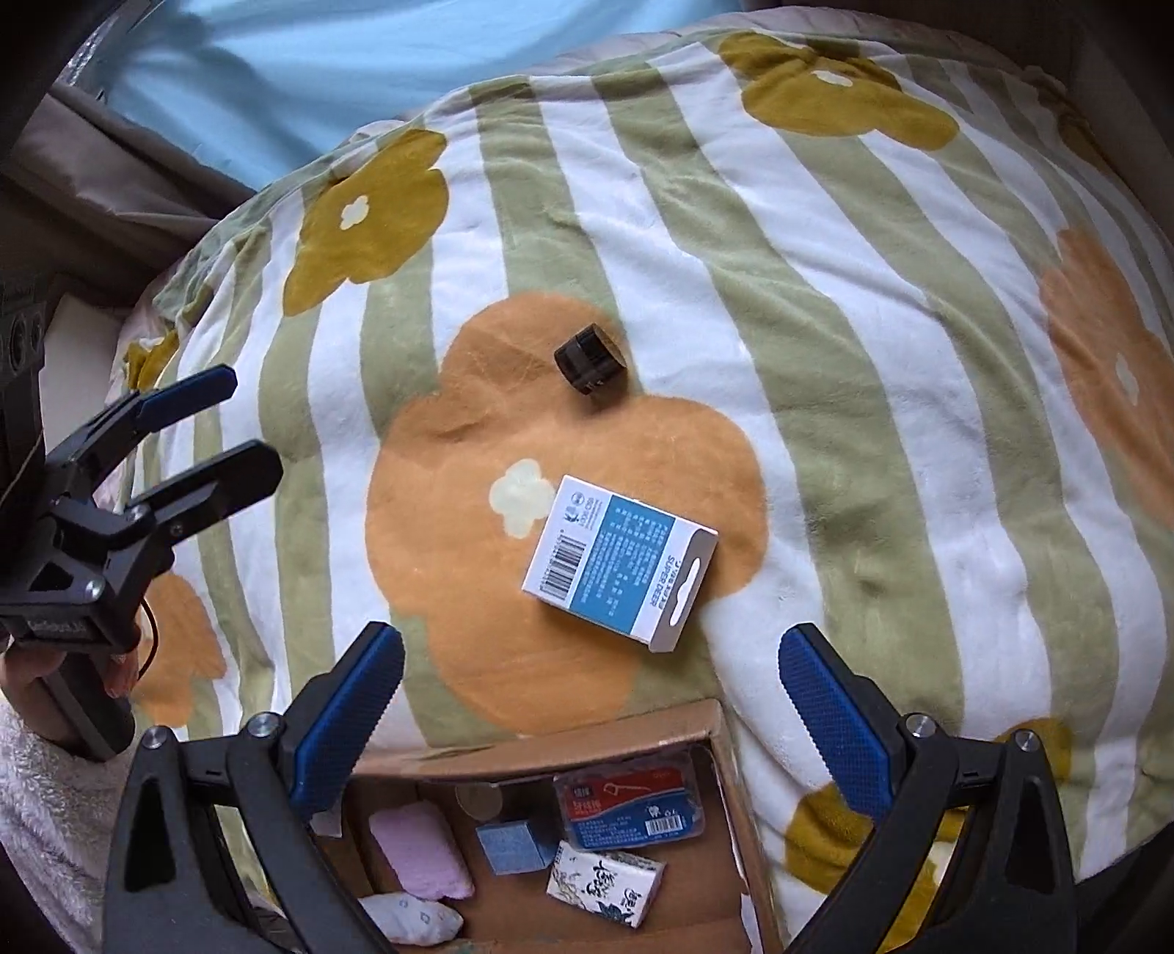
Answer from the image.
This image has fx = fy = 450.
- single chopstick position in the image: Not in frame
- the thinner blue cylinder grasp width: No thinner blue cylinder visible
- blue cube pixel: <509, 847>
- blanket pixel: <843, 366>
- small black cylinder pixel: <588, 360>
